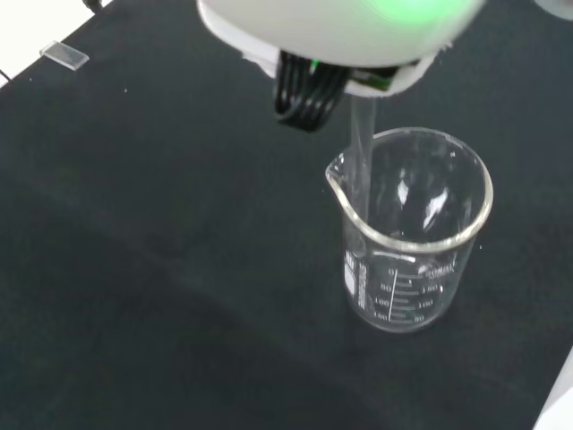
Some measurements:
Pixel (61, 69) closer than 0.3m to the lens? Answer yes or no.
No.

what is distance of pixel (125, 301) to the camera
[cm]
33.6cm or so.

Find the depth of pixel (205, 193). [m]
0.379m, roughly.

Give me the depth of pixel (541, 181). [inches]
Roughly 14.2in from the viewpoint.

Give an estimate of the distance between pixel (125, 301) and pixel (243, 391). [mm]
My estimate is 95mm.

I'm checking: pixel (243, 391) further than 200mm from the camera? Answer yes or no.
Yes.

